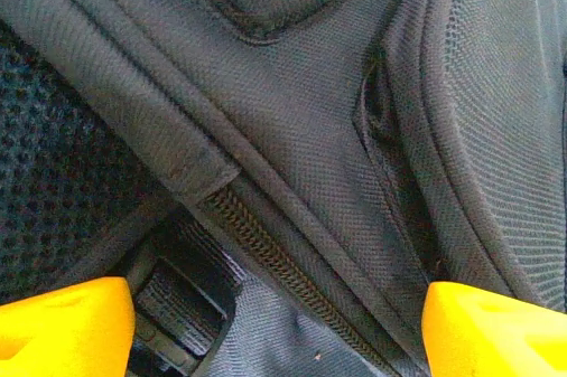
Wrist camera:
**fingers -> the black buckle at (180, 309): lateral, vertical, depth (mm)?**
22 mm left, then 4 mm down, then 2 mm forward

**I'm teleoperating. How do I nudge the gripper in its own frame to get to the student bag at (287, 91) (mm)?**
1 mm right, then 40 mm up, then 23 mm forward

